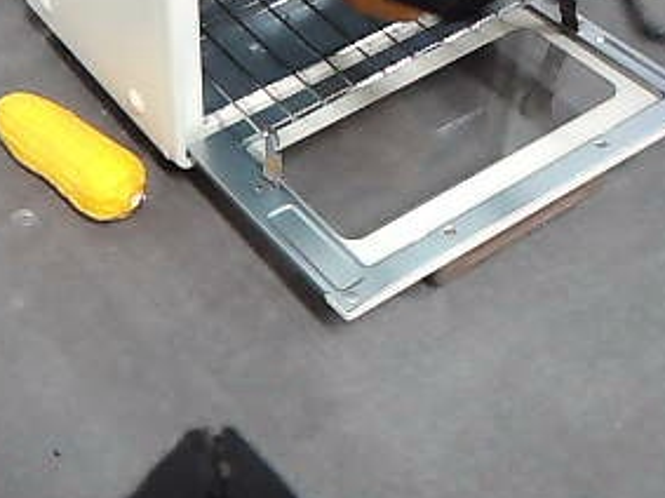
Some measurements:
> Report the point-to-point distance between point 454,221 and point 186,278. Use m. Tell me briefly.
0.160 m
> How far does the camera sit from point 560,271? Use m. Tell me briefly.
Looks like 0.657 m.
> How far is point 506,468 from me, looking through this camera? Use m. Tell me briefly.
About 0.573 m from the camera.
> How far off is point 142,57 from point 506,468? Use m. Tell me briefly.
0.305 m
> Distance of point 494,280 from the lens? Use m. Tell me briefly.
Roughly 0.650 m.
